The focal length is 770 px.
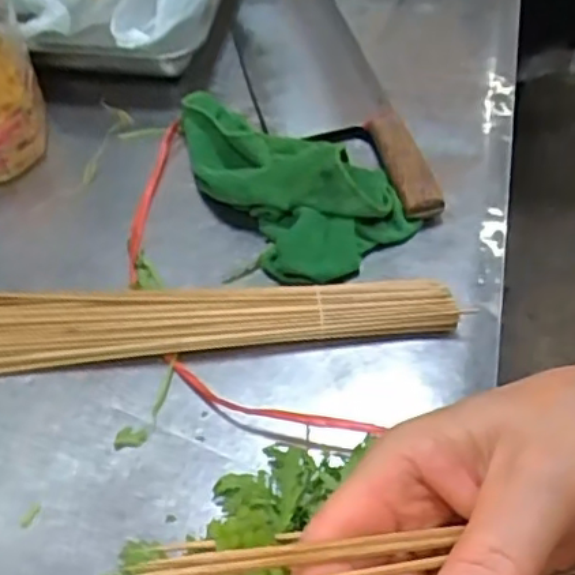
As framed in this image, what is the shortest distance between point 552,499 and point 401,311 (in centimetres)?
32.9

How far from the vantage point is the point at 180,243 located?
2.018ft

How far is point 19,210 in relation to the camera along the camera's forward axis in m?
0.668

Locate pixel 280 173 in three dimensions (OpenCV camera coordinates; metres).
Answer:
(-0.006, -0.086, 0.600)

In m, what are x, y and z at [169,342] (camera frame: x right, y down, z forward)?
(-0.081, 0.038, 0.531)

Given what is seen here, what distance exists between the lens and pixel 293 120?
0.687 metres

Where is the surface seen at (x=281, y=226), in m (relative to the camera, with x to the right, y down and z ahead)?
(-0.004, -0.046, 0.592)

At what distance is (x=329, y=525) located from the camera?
201mm

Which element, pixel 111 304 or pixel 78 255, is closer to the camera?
pixel 111 304

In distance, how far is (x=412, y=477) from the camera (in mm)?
209

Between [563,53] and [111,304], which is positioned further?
[563,53]

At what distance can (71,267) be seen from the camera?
0.630m

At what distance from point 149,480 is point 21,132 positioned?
34.2cm

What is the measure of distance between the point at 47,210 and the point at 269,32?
284mm

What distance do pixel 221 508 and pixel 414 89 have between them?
1.411 ft

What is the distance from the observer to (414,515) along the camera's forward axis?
8.15 inches

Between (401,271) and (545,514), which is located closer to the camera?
(545,514)

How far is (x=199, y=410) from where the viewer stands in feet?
1.661

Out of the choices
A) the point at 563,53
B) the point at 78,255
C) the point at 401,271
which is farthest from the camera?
the point at 563,53

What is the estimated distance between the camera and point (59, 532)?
45.6 centimetres

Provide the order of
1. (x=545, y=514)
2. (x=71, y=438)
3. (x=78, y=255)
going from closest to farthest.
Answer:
(x=545, y=514)
(x=71, y=438)
(x=78, y=255)

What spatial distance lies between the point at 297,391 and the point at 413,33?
42.7 cm

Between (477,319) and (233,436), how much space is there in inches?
7.13
